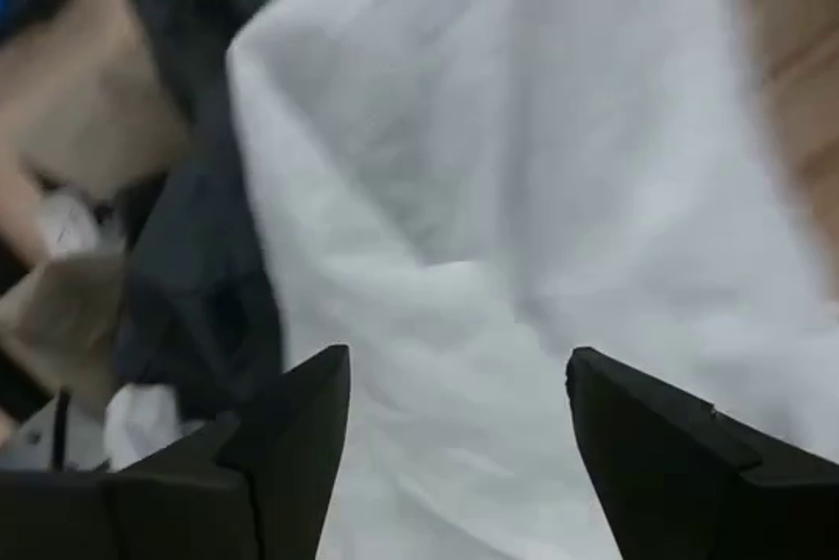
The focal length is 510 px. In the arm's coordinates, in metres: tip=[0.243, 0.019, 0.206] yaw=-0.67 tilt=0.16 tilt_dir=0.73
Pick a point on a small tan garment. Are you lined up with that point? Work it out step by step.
Small tan garment: at (66, 304)
Going straight down, the gripper lands at: (427, 253)
Offset right in the picture: about -0.219 m
Offset up in the picture: about -0.027 m
Picture right, in the arm's axes = (cos(yaw), sin(yaw)) = (cos(-0.67), sin(-0.67)) = (0.784, -0.621)
Picture up, in the arm's axes = (-sin(yaw), cos(yaw)) = (0.621, 0.784)
Move = offset right * picture right + offset up * picture up = -0.219 * (0.784, -0.621) + (-0.027) * (0.621, 0.784) = (-0.188, 0.115) m
New position = tip + move = (0.243, 0.019) + (-0.188, 0.115) = (0.055, 0.134) m
Distance to move = sqrt((-0.188)^2 + 0.115^2) = 0.220 m
Lined up (within 0.02 m)? 0.220 >= 0.02, so no
